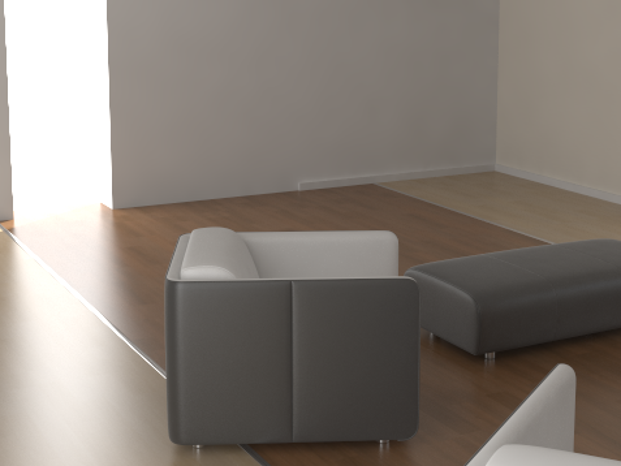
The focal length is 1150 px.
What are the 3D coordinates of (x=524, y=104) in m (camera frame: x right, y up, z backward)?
(1.77, 1.06, -9.46)

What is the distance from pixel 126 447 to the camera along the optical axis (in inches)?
172

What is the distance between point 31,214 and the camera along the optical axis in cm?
829

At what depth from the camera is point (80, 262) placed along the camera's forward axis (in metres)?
6.98

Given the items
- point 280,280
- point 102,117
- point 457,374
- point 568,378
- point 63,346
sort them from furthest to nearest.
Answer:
point 102,117, point 63,346, point 457,374, point 280,280, point 568,378

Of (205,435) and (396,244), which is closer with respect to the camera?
(205,435)

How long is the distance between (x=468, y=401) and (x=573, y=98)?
4690 mm

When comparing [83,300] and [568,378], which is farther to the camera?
[83,300]

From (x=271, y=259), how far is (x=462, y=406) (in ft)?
3.23

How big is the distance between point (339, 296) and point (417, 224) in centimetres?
383

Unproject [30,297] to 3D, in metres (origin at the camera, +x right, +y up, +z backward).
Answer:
(-1.49, -0.34, -6.27)

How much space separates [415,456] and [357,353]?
441 millimetres

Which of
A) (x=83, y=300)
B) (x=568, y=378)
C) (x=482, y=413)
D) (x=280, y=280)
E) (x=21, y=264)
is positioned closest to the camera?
(x=568, y=378)

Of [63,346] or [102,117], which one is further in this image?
[102,117]

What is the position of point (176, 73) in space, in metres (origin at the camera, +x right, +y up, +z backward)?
(-0.98, 1.17, -8.43)

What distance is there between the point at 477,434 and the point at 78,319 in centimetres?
233

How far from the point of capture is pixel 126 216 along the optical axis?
8.19 metres

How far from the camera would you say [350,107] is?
9.15m

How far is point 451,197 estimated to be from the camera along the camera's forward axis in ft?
28.9

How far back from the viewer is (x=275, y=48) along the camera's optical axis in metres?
8.75

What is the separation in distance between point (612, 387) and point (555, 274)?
0.67m

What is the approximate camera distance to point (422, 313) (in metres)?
5.48

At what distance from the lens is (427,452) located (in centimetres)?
429
